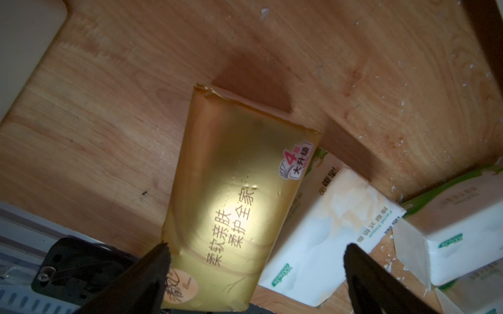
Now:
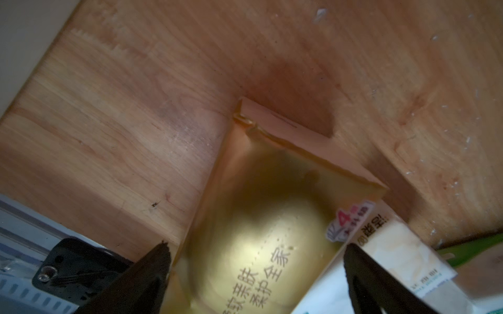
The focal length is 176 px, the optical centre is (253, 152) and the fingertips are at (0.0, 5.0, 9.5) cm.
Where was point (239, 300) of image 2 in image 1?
[219, 241]
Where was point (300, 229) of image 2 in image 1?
[258, 170]
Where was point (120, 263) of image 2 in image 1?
[117, 256]
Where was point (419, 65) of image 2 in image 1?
[349, 45]
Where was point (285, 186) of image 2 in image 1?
[240, 135]
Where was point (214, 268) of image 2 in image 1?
[195, 215]
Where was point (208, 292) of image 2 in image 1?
[193, 238]
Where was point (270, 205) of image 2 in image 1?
[231, 153]
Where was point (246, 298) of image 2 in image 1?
[225, 239]
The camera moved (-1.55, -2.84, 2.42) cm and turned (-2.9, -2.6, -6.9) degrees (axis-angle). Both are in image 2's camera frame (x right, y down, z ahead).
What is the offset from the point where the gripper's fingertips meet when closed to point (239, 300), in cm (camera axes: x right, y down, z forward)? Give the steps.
Same point in image 1: (219, 241)
Lens distortion: small
With the camera's turn undone = (219, 241) rotated by (2.9, 2.6, 6.9) degrees = (218, 225)
Shift in y = 225 - 300 = -75 px
Pixels from centre = 225 - 152 = 73 px
Depth = (focal length * move down - pixels from centre * move ahead) / shift = (176 * (-2.84) - 73 * 2.42) / (-75) = (-499.84 - 176.66) / (-75) = -676.5 / (-75) = 9.0 cm
Right of the camera ≈ -0.8 cm
Down from the camera ≈ 7.1 cm
Offset = (right, down, depth) - fingertips = (-0.8, 7.1, 9.0) - (0.0, 5.0, 9.5) = (-0.8, 2.1, -0.5) cm
Between the fingers? maybe
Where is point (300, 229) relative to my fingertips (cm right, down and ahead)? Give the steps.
Same point in image 1: (258, 170)
Lens distortion: small
With the camera's turn undone = (258, 170) rotated by (2.9, 2.6, 6.9) degrees = (264, 162)
Shift in y = 162 - 229 = -67 px
Pixels from centre = 162 - 152 = 10 px
Depth = (focal length * move down - pixels from centre * move ahead) / shift = (176 * (-2.84) - 10 * 2.42) / (-67) = (-499.84 - 24.2) / (-67) = -524.04 / (-67) = 7.8 cm
Right of the camera ≈ 2.1 cm
Down from the camera ≈ 3.2 cm
Offset = (right, down, depth) - fingertips = (2.1, 3.2, 7.8) - (0.0, 5.0, 9.5) = (2.1, -1.8, -1.7) cm
Between the fingers? no
